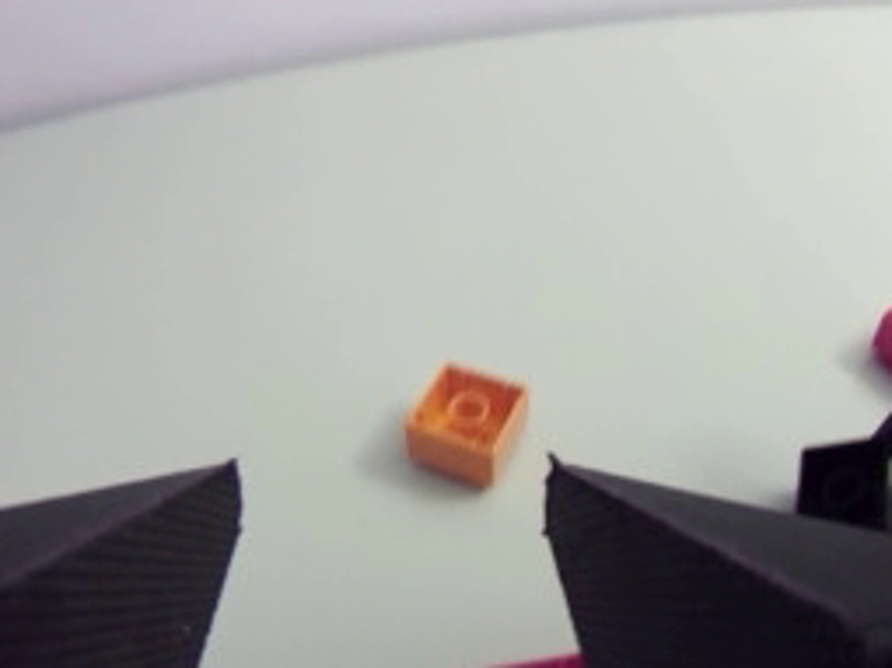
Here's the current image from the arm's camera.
Query: Width of the small orange brick at [466, 417] please. Measure in cm. No need to be exact.
Result: Around 4 centimeters
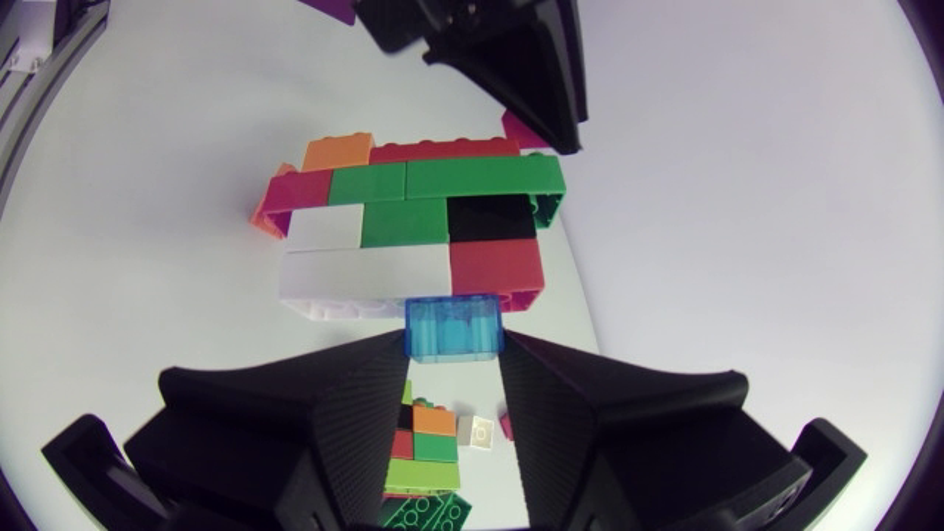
Query: Width of the translucent blue brick at [453, 323] please. Measure in cm. No need to be exact.
Result: Around 2 centimeters
